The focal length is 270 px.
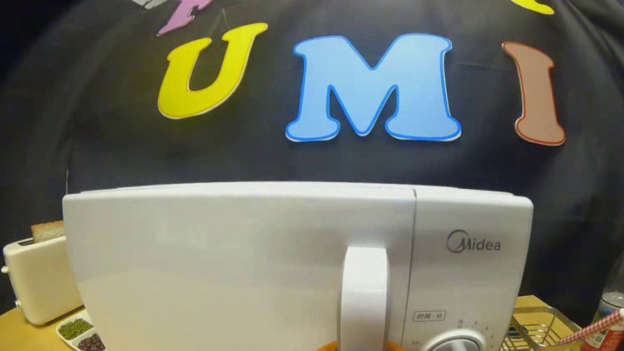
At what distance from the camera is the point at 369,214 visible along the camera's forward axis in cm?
12.7

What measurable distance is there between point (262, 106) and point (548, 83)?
63.6cm

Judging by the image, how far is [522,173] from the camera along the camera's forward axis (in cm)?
41.7

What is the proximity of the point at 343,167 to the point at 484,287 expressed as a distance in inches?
16.19

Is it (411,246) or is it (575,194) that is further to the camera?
(575,194)

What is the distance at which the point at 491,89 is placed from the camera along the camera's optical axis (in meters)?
0.450

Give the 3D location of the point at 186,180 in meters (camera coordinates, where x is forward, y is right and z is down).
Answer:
(0.585, -0.287, -0.001)

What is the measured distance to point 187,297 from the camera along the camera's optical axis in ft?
0.472

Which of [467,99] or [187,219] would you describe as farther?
[467,99]

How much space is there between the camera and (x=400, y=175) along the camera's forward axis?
1.585 ft

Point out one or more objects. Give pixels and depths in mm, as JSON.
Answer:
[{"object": "upright door handle", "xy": [362, 300], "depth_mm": 100}, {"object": "white microwave", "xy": [287, 283], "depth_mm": 131}]

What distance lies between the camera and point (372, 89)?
514 millimetres

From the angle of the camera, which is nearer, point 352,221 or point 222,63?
point 352,221

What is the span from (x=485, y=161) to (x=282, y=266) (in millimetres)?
466

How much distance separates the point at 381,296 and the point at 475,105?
0.509m

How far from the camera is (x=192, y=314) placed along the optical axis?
0.143 meters

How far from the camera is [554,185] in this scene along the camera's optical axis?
0.391 meters

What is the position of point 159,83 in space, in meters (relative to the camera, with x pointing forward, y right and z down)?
(0.647, -0.436, -0.326)
